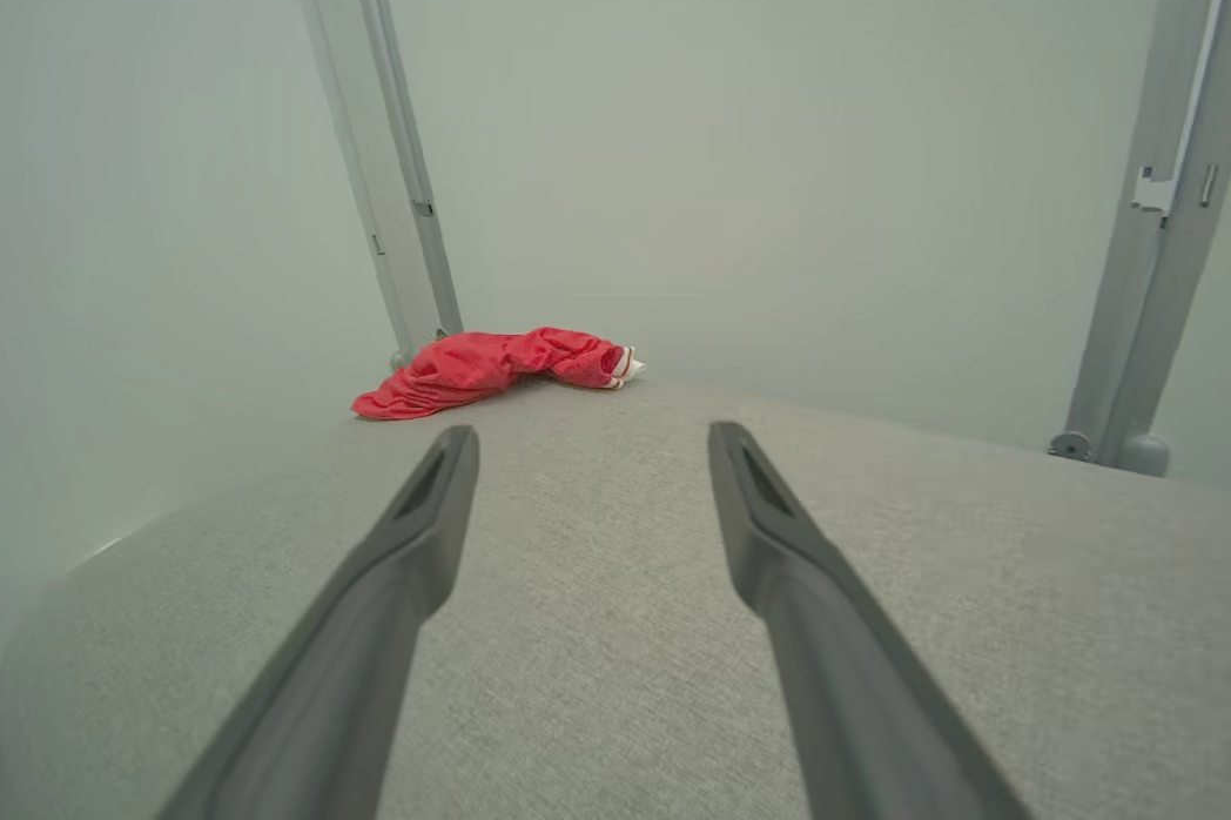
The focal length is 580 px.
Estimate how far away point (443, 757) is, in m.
0.24
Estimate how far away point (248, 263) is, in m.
0.86
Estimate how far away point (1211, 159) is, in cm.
45.3
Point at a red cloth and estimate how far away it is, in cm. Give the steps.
Pixel: (465, 365)
Endpoints: (382, 384), (622, 346)
Apparent span = √((622 − 382)² + (384 − 346)²) = 243 px
Physical span ≈ 24.3 cm
Depth = focal length × physical span / apparent span = 580 × 24.3 / 243 = 58.0 cm
